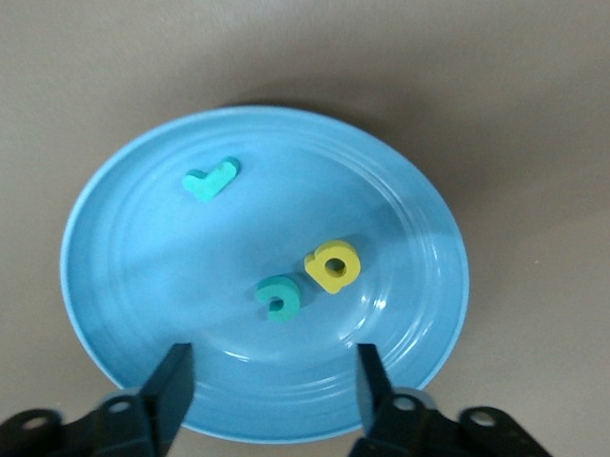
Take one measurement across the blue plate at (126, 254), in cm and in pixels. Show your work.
Real size ≈ 19.2 cm
Edges: (60, 275), (468, 275)
Size in pixels = 468 - 60 = 408 px
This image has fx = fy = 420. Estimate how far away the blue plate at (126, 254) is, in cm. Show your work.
Depth = focal length · real size / size in pixels = 420 · 19.2 / 408 = 19.8 cm
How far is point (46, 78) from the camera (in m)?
0.18
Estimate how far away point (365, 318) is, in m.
0.23
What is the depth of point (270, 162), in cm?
19.1
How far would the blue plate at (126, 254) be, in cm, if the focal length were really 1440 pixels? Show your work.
Depth = focal length · real size / size in pixels = 1440 · 19.2 / 408 = 67.8 cm
